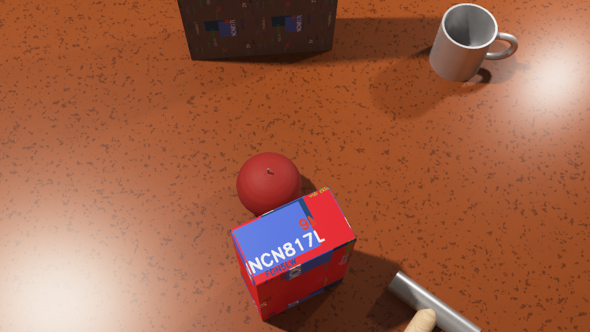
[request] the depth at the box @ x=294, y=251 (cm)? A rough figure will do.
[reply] 57 centimeters
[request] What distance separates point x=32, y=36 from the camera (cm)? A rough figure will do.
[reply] 87 centimeters
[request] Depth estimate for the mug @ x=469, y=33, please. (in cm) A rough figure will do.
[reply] 86 centimeters
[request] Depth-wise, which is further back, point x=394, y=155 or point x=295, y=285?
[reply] point x=394, y=155
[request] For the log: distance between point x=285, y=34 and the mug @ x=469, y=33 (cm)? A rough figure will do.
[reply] 26 centimeters
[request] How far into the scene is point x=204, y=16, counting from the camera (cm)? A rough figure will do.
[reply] 78 centimeters
